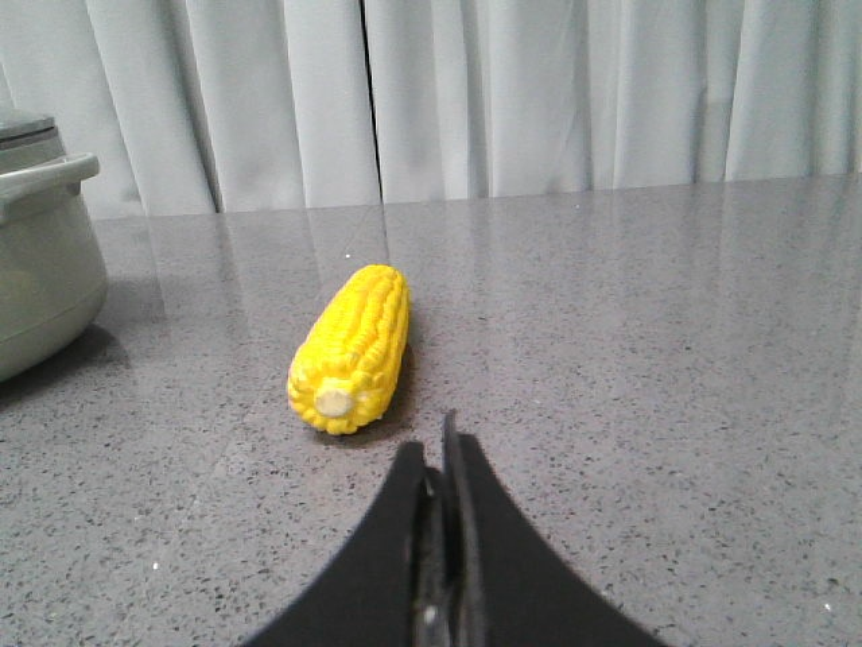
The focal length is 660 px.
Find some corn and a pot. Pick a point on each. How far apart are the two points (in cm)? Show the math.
Corn: pixel (342, 376), depth ≈ 29.7 cm
Pot: pixel (51, 266), depth ≈ 38.6 cm
Difference in the image plane ≈ 18.7 cm
Depth difference = 38.6 − 29.7 = 8.9 cm
Distance = √(difference in the image plane² + depth difference²) = √(18.7² + 8.9²) = 20.7 cm
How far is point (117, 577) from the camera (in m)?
0.242
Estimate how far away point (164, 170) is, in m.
0.770
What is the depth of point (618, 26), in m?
0.688
